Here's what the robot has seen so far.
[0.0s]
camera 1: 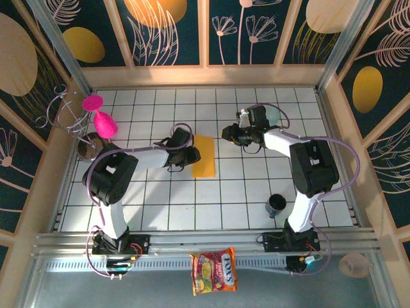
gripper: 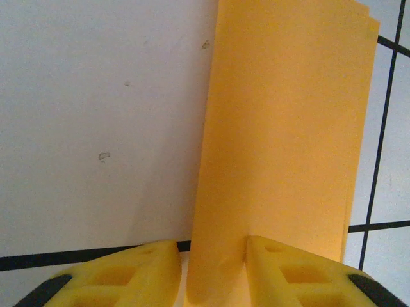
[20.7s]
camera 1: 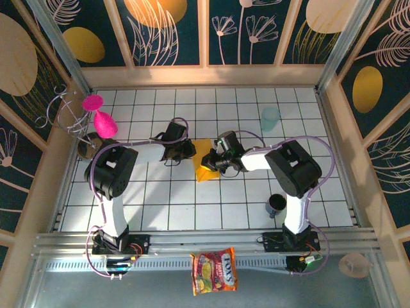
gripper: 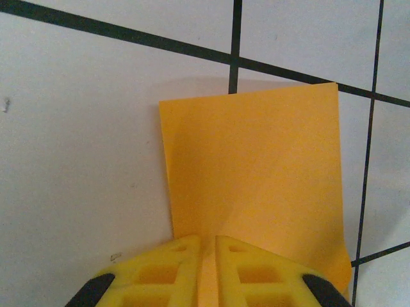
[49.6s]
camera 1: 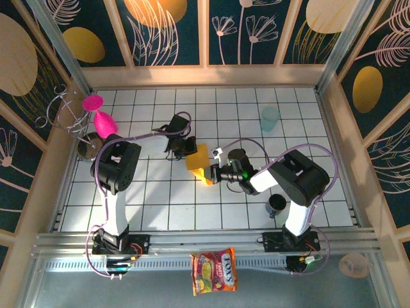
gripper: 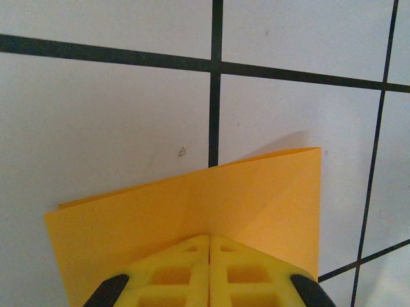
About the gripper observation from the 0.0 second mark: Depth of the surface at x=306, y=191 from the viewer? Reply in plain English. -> Approximately 113 millimeters.
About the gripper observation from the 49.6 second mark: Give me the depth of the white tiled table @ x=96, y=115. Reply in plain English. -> About 70 millimeters.
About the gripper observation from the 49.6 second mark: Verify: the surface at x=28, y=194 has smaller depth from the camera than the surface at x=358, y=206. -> Yes
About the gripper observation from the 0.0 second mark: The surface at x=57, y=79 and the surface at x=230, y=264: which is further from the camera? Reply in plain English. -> The surface at x=230, y=264 is deeper.
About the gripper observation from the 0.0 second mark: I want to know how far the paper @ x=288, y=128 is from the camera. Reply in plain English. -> 104 millimeters.
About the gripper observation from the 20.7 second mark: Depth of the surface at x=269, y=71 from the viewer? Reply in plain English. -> About 105 millimeters.
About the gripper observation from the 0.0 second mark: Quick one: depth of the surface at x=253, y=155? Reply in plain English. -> Roughly 97 millimeters.
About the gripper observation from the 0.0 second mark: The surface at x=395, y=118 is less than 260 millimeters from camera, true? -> Yes
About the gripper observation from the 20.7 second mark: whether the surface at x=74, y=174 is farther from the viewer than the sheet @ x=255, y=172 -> No
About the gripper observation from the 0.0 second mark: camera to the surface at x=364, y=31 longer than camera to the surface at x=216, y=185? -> Yes
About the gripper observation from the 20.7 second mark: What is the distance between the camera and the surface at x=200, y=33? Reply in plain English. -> Maybe 88 millimeters.
